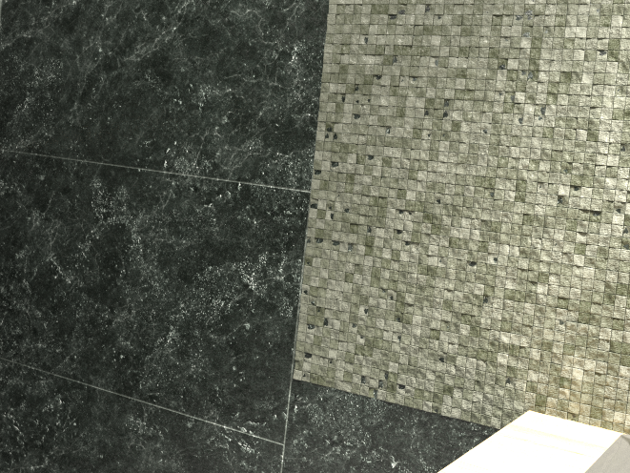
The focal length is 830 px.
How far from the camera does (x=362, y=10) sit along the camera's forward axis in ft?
5.55

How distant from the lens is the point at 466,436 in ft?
5.24

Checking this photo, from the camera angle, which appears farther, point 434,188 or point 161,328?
point 161,328

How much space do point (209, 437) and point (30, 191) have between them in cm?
82

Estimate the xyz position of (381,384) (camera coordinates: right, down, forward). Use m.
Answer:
(0.14, 0.30, 1.70)

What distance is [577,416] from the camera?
1.48 meters

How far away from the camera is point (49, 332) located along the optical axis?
2.21 m

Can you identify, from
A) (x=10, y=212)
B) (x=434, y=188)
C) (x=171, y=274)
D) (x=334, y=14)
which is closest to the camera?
(x=434, y=188)

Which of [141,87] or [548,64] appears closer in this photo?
[548,64]

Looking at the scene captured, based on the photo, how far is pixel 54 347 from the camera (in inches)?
86.6

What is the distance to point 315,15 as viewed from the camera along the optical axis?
1.76 meters

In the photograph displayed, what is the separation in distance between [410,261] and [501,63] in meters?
0.43

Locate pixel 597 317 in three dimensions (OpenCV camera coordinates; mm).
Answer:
(503, 144, 1453)

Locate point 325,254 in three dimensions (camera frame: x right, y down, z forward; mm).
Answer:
(24, 36, 1755)

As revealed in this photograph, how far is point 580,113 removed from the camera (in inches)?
57.4

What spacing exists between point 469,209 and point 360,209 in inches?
9.4

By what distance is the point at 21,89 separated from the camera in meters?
2.25

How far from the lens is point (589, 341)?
1461 millimetres

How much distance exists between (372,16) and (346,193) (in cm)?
36

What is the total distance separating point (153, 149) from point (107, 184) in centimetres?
17

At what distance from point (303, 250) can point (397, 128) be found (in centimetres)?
34

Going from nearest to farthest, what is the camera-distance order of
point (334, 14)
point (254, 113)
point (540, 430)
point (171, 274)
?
point (540, 430) < point (334, 14) < point (254, 113) < point (171, 274)
